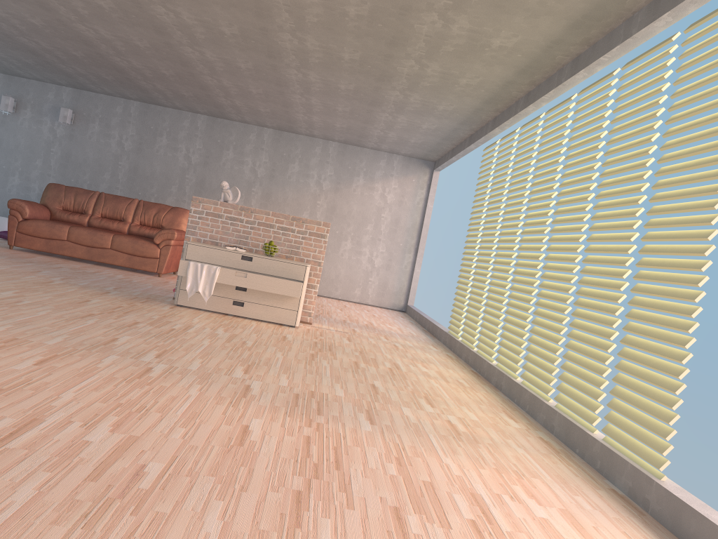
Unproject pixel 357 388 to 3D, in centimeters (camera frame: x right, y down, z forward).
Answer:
(-1, 73, 382)

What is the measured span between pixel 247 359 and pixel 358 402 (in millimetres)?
932

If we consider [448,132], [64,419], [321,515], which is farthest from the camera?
[448,132]

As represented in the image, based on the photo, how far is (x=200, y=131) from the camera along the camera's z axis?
9.78 metres

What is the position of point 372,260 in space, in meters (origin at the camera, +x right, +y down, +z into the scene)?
(0.22, -0.14, 10.02)

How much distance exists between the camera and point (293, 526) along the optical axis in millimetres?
1819

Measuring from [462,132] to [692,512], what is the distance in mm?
5821

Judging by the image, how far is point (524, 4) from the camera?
3.74 m

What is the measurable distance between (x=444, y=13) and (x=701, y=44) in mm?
1719

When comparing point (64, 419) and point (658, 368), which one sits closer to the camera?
point (64, 419)

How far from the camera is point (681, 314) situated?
2.61 m

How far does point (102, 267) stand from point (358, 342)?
409 cm

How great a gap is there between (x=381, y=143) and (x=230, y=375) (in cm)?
635

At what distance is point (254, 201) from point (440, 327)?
4.09 metres

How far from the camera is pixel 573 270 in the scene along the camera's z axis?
3814mm

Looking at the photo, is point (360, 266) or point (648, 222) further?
point (360, 266)

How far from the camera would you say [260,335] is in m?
5.10

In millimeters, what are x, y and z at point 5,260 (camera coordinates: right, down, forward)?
(-3836, -95, 6756)

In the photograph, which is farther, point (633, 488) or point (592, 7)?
point (592, 7)

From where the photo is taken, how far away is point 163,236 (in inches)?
319

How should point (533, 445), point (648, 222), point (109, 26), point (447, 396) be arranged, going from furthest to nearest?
point (109, 26) > point (447, 396) > point (533, 445) > point (648, 222)

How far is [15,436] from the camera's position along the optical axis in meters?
2.08

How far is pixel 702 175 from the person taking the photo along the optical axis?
268 centimetres
